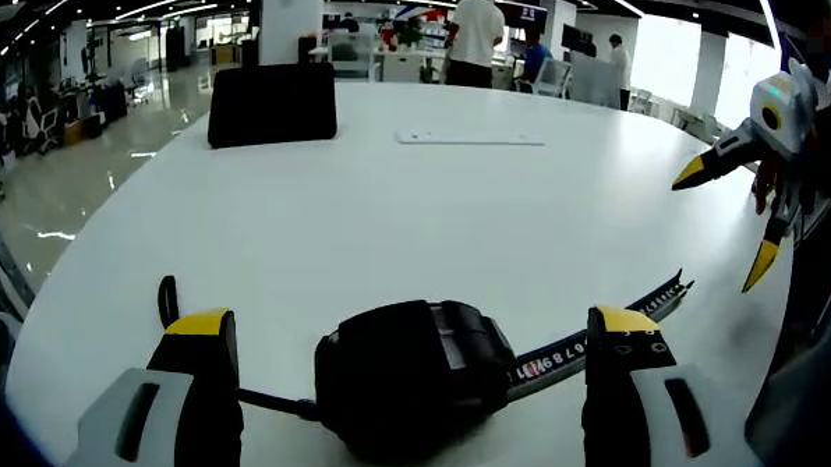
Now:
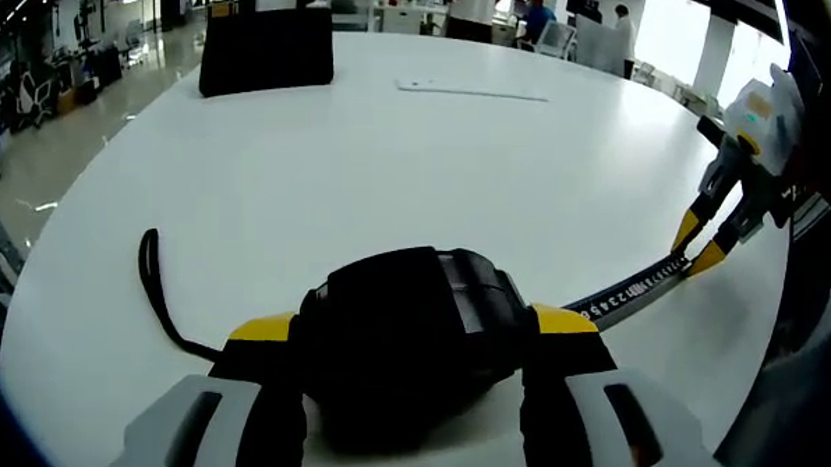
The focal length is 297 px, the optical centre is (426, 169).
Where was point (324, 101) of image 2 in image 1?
[328, 155]
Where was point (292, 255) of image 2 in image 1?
[303, 307]
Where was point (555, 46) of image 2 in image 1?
[553, 83]
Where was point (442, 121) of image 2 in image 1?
[443, 174]
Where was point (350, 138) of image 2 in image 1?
[355, 194]
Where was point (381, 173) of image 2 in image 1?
[385, 228]
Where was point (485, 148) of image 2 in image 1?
[485, 198]
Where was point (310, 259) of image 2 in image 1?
[317, 309]
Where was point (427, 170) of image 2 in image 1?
[429, 224]
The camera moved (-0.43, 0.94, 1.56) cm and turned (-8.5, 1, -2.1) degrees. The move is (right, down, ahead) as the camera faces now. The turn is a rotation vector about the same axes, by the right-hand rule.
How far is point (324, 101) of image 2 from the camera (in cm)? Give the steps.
Same point in image 1: (328, 155)
Lens distortion: small
With the camera's turn undone = (328, 155) rotated by (8.5, -1, 2.1) degrees = (322, 106)
Shift in y = 106 - 101 = 5 px, too small to triangulate
Depth by eye ≈ 38.2 cm
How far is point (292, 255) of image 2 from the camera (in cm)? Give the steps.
Same point in image 1: (303, 307)
Lens distortion: too large to triangulate
Depth by eye ≈ 17.4 cm
